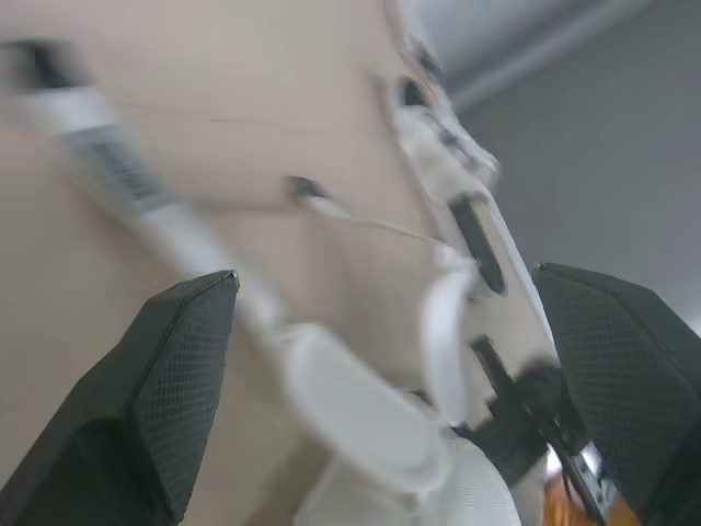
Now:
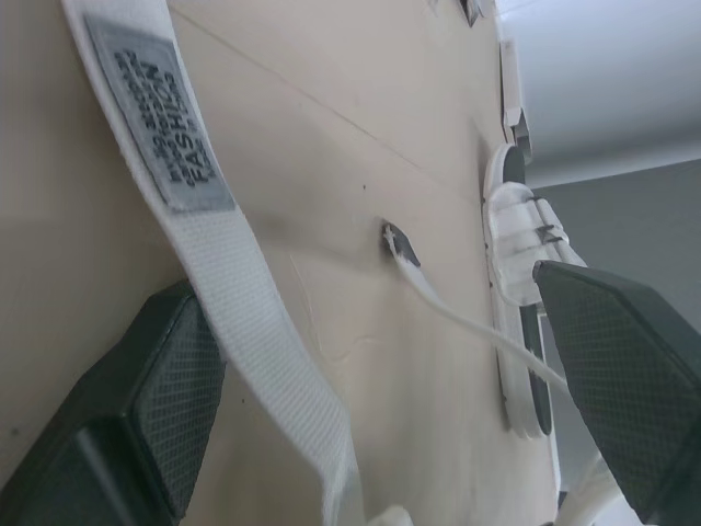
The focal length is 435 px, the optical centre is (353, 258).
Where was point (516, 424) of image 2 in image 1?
[467, 291]
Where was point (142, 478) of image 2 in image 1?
on the gripper
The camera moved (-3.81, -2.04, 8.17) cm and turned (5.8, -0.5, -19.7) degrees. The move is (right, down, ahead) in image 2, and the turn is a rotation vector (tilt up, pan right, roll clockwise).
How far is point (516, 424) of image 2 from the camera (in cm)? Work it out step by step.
Same point in image 1: (467, 291)
Lens distortion: small
Without the rotation = (467, 291) rotated by (-5.8, 0.5, 19.7) degrees = (447, 373)
Shift in x = 447 - 516 = -69 px
Pixels from centre = 447 - 353 = 94 px
Depth = (focal length × move right - pixels from centre × move ahead) / shift = (435 × (-3.81) - 94 × 8.17) / (-69) = (-1657.35 - 767.98) / (-69) = -2425.33 / (-69) = 35.1 cm
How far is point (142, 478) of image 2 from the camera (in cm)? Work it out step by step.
Same point in image 1: it moves with the camera, so can't triangulate
Estimated depth ≈ 6.0 cm
